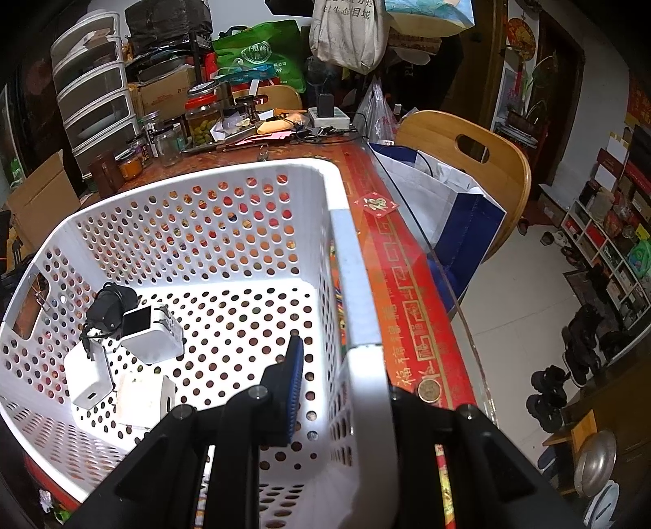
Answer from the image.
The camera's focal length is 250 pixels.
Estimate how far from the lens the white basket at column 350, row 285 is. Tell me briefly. Estimated at 9.1cm.
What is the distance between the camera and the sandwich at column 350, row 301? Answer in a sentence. This photo doesn't show any sandwich.
